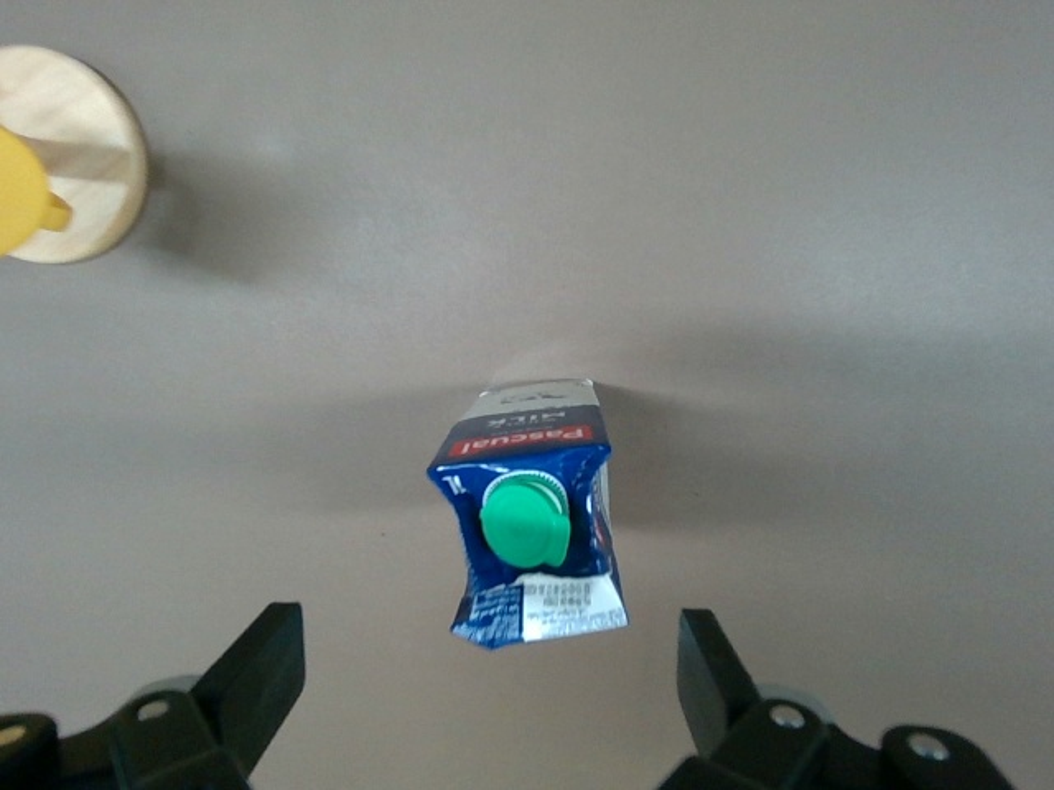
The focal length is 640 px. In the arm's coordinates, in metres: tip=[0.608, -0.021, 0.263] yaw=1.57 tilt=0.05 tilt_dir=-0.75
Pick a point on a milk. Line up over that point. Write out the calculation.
Milk: at (531, 514)
Where the gripper would land: (510, 551)
Error right in the image ≈ 0.008 m
Error up in the image ≈ 0.014 m
Image right, in the arm's axes = (cos(yaw), sin(yaw)) = (cos(1.57), sin(1.57)) = (0.001, 1.000)
Image up, in the arm's axes = (-sin(yaw), cos(yaw)) = (-1.000, 0.001)
Move = error right × image right + error up × image up = 0.008 × (0.001, 1.000) + 0.014 × (-1.000, 0.001) = (-0.014, 0.008) m
Target = tip + move = (0.608, -0.021) + (-0.014, 0.008) = (0.594, -0.013) m
Length of the move = √((-0.014)² + 0.008²) = 0.016 m
Lined up before the move (within 0.02 m)? 0.016 < 0.02, so yes
